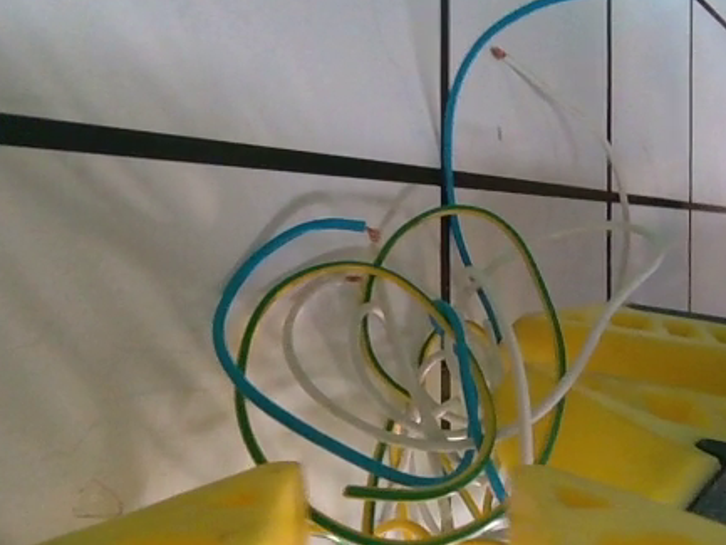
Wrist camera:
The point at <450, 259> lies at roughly 155 mm from the camera.
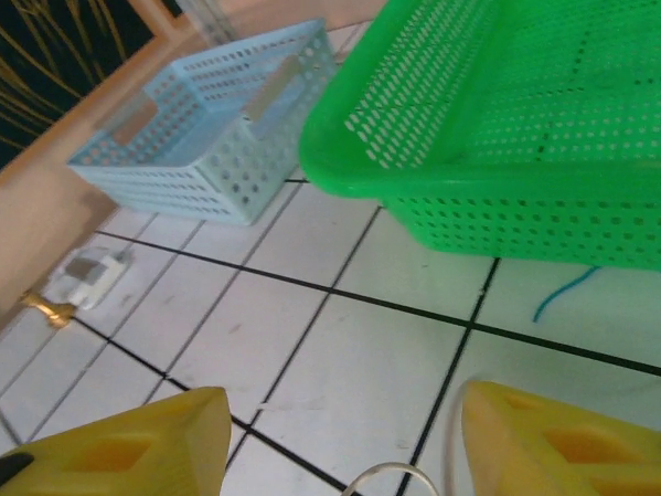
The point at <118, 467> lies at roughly 73 mm from the camera.
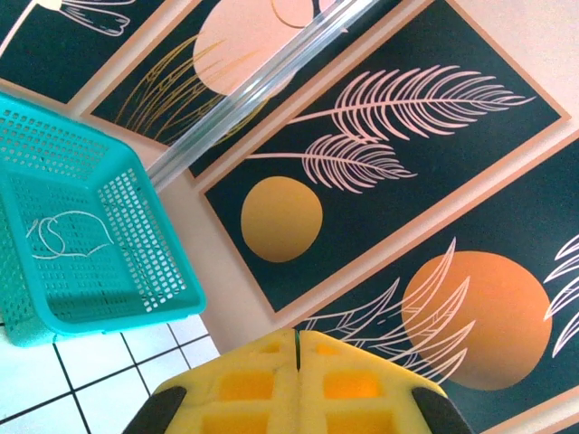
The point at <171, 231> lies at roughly 600 mm from the camera.
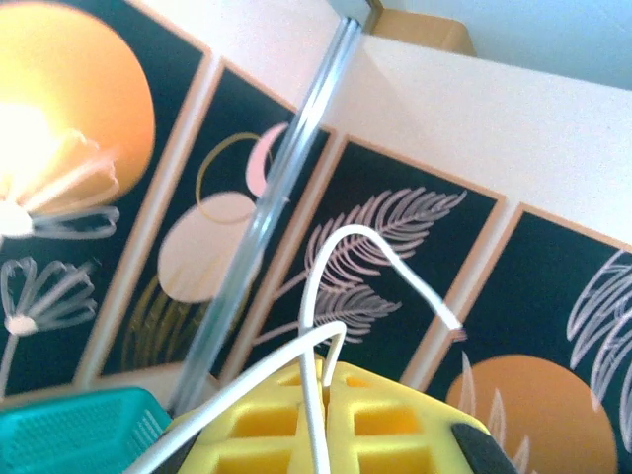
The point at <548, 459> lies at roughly 564 mm from the camera.
